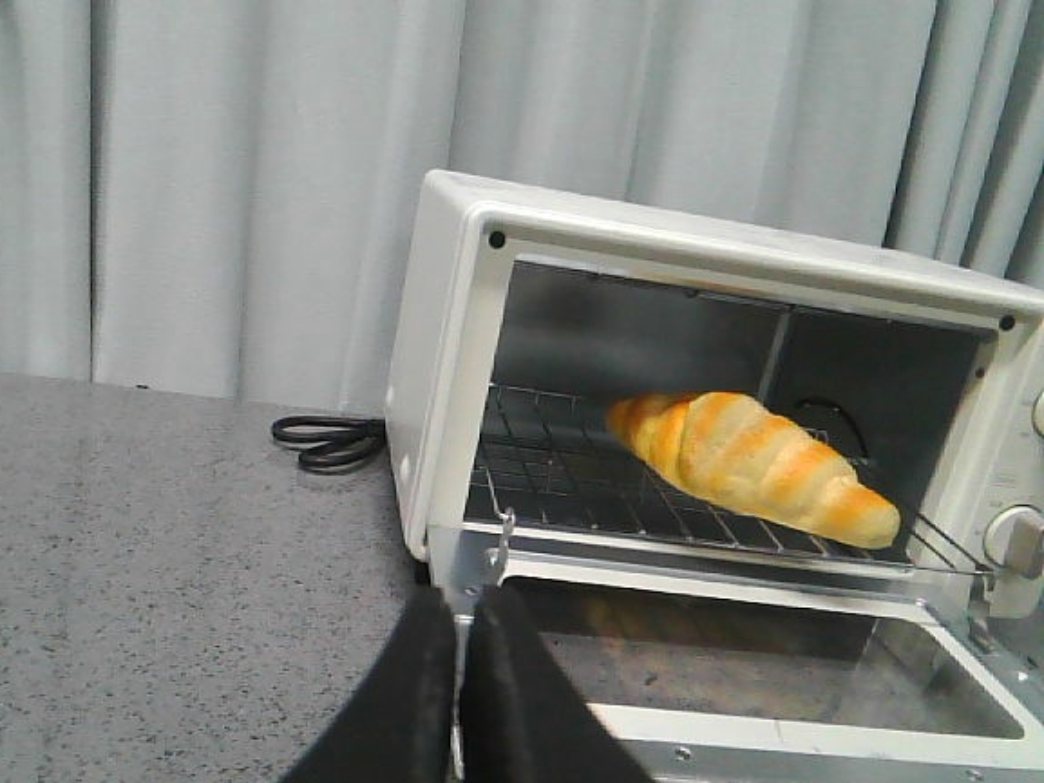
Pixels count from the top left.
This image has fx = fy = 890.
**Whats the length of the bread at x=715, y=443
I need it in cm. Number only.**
15.2

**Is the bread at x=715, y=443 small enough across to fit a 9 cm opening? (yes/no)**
yes

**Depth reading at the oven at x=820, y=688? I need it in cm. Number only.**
44.4

